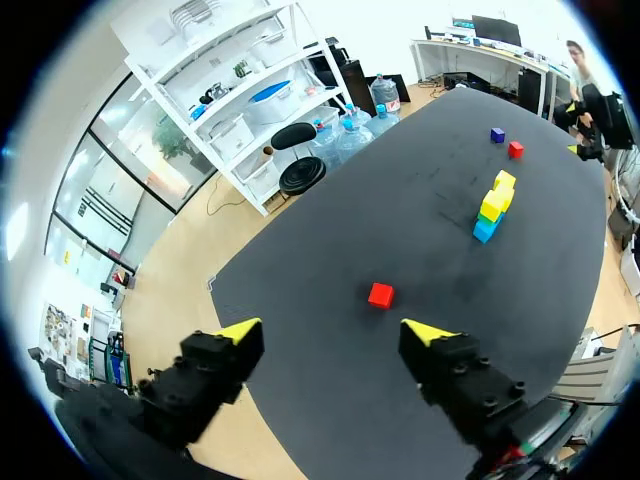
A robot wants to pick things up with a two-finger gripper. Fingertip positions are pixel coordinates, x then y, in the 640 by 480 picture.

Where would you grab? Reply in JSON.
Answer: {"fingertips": [[367, 294], [398, 302]]}

